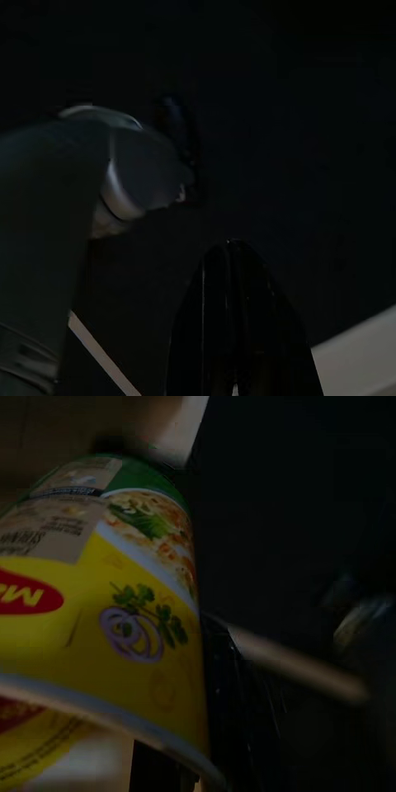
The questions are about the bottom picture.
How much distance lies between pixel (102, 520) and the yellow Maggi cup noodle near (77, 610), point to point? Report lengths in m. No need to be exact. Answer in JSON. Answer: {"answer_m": 0.02}
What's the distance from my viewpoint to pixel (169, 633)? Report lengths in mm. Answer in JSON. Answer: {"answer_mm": 63}
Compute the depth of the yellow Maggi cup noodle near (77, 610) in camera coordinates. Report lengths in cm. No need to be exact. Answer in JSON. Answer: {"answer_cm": 6}
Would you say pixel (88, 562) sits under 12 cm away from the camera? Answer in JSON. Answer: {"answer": true}
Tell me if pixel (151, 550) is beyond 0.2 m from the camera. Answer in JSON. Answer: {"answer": false}
